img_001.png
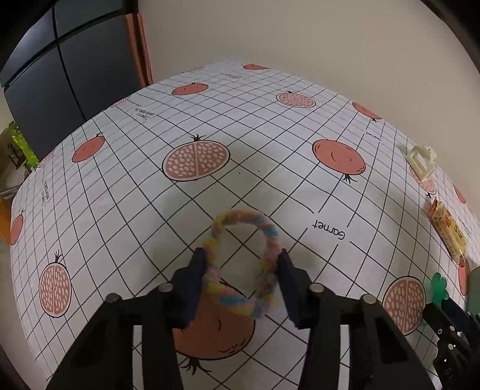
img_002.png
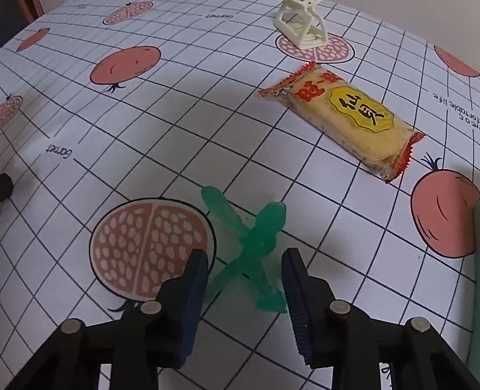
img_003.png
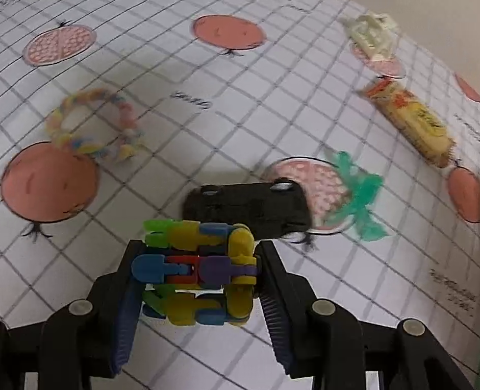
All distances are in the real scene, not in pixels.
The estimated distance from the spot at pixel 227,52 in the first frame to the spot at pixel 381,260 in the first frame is 69.6 centimetres.
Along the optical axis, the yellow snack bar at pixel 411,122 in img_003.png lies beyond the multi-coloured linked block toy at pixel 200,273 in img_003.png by 15.3 centimetres.
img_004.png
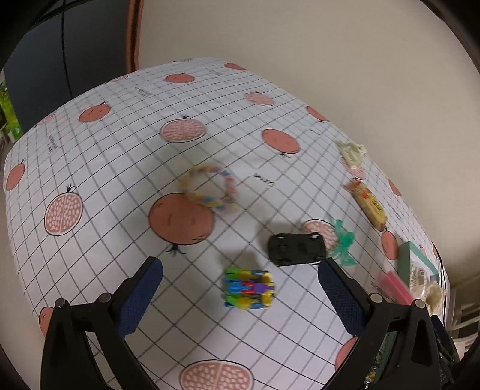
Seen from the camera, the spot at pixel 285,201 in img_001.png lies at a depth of 15.5 centimetres.
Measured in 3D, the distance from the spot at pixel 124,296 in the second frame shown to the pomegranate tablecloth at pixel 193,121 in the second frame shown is 11.8 centimetres.
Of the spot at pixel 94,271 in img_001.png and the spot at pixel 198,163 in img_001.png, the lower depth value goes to the spot at pixel 94,271 in img_001.png.
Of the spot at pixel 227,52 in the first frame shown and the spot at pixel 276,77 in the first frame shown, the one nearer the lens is the spot at pixel 276,77 in the first frame shown.
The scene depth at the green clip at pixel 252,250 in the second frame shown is 13.4 centimetres.
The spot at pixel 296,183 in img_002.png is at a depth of 15.1 centimetres.
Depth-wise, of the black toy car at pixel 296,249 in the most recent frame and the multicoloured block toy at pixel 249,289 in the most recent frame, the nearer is the multicoloured block toy.
